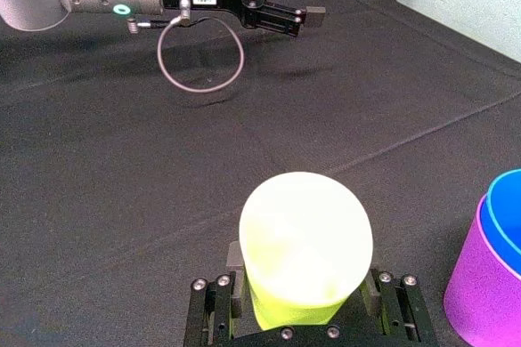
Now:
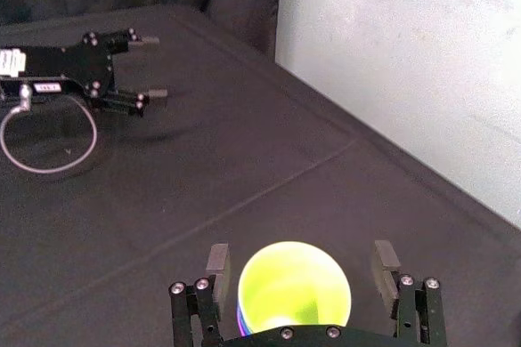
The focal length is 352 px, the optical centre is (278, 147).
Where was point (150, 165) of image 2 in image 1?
[293, 97]
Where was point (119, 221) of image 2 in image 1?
[269, 146]
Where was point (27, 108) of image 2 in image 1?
[186, 17]
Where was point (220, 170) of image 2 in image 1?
[371, 106]
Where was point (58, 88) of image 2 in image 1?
[214, 1]
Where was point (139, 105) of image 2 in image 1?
[297, 20]
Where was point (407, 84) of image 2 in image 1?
out of view
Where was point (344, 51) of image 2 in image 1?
[481, 6]
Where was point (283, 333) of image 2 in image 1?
on the gripper
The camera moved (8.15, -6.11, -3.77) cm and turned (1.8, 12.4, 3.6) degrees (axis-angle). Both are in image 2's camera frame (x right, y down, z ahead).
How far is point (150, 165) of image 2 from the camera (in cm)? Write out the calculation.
In image 1: (293, 97)
Lens distortion: small
Corrected for the turn = (293, 97) rotated by (-1.8, -12.4, -3.6) degrees = (213, 109)
Shift in x = 213 - 150 = 63 px
Pixels from centre = 213 - 278 = -65 px
Depth = (focal length * move right - pixels from centre * move ahead) / shift = (352 * 8.15 - (-65) * (-3.77)) / 63 = (2868.8 - 245.05) / 63 = 2623.75 / 63 = 41.6 cm
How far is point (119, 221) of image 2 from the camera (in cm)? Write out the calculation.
In image 1: (269, 146)
Lens distortion: small
Corrected for the turn = (269, 146) rotated by (-1.8, -12.4, -3.6) degrees = (191, 160)
Shift in x = 191 - 119 = 72 px
Pixels from centre = 191 - 278 = -87 px
Depth = (focal length * move right - pixels from centre * move ahead) / shift = (352 * 8.15 - (-87) * (-3.77)) / 72 = (2868.8 - 327.99) / 72 = 2540.81 / 72 = 35.3 cm
